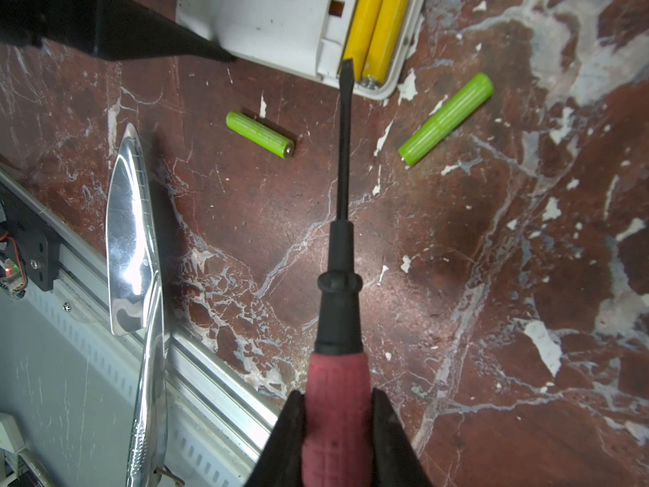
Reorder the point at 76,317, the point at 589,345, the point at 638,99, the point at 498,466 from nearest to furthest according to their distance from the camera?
the point at 638,99
the point at 589,345
the point at 498,466
the point at 76,317

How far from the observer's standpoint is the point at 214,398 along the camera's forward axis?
24.0 cm

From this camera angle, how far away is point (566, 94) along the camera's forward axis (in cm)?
10.7

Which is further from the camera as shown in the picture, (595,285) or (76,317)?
(76,317)

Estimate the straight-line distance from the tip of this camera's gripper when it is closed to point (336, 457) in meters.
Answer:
0.02

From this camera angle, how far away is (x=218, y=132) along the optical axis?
0.593 feet

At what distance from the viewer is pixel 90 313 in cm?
28.7

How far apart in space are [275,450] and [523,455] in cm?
15.5

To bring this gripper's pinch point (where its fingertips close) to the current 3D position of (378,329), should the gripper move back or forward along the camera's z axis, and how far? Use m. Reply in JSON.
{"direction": "forward", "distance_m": 0.069}

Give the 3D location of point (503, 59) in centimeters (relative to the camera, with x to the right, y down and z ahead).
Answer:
(7.5, -7.3, 11.3)

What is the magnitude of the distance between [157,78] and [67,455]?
0.51m

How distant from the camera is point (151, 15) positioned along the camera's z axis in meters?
0.11

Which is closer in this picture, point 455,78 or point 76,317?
point 455,78

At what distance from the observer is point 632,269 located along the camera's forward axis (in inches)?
4.32

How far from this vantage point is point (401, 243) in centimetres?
14.7

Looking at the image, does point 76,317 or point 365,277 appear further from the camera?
point 76,317

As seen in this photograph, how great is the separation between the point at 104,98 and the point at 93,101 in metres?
0.01

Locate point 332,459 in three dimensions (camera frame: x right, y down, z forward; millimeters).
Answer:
(2, 53, 71)

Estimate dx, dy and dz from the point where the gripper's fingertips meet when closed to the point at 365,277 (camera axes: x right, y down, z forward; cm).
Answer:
(2.2, -3.2, 6.6)

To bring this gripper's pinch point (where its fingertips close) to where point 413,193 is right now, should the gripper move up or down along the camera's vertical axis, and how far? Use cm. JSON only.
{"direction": "up", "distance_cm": 7.5}

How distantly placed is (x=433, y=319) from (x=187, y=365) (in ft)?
0.70

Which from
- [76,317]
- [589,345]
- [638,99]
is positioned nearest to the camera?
[638,99]

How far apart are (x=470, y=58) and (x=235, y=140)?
134 millimetres

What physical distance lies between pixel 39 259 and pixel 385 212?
1.187 ft

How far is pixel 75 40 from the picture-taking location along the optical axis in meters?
0.10

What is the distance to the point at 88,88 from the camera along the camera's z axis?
0.22m

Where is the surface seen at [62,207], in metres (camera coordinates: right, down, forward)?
(-0.254, -0.033, 0.275)
